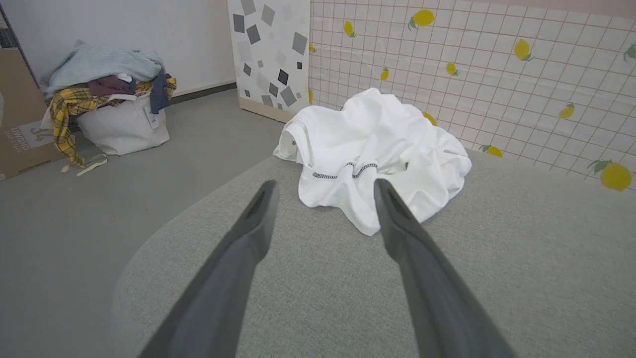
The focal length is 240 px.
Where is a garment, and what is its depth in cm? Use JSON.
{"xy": [354, 144], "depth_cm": 36.1}
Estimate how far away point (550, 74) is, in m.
0.693
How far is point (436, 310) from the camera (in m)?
0.066
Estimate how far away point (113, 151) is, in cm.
112.5
